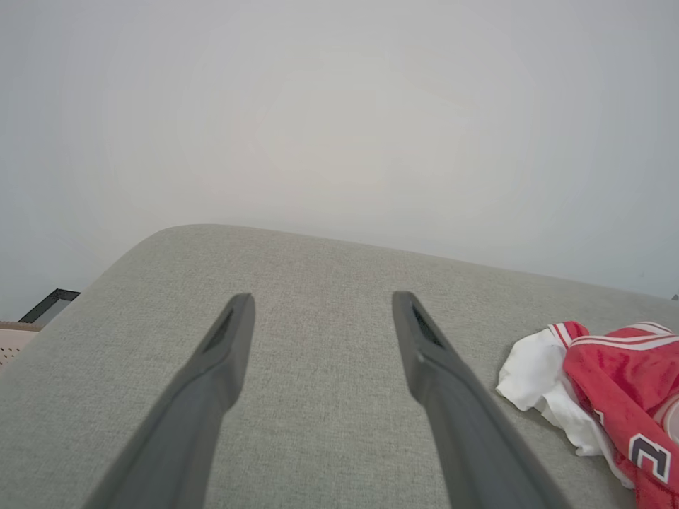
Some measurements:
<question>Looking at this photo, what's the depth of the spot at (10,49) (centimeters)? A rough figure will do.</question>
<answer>49 cm</answer>
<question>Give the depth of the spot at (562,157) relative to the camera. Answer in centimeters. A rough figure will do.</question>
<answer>57 cm</answer>
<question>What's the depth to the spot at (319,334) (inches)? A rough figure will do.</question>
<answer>13 in</answer>
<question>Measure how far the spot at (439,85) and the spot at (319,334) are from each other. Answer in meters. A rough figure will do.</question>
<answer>0.42 m</answer>
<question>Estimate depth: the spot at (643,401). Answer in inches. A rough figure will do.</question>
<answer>9 in</answer>
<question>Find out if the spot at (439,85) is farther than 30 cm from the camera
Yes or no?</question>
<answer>yes</answer>
